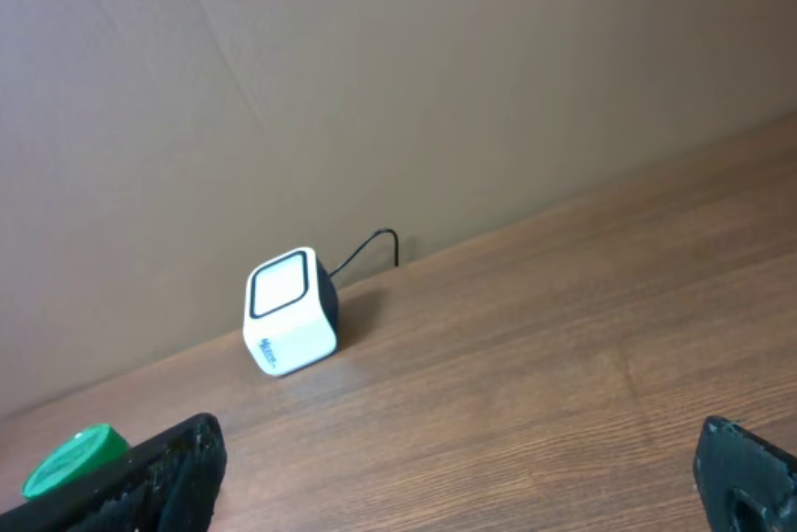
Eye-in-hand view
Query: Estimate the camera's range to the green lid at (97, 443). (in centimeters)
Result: About 37.5 centimeters
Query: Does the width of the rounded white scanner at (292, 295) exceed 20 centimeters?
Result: No
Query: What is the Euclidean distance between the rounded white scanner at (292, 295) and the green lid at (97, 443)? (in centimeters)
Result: About 20.6 centimeters
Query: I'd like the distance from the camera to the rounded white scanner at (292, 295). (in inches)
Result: About 20.5 inches
